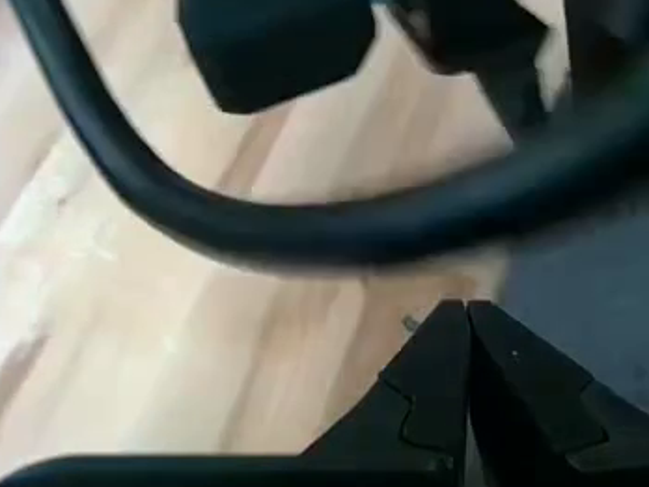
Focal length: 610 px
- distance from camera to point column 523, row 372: 3 inches
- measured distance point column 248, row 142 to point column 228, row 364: 3 inches
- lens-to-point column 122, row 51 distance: 11 inches
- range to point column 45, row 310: 9 inches
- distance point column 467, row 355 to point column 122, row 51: 10 inches
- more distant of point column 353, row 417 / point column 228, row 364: Point column 228, row 364
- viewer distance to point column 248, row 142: 10 inches
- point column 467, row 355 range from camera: 3 inches
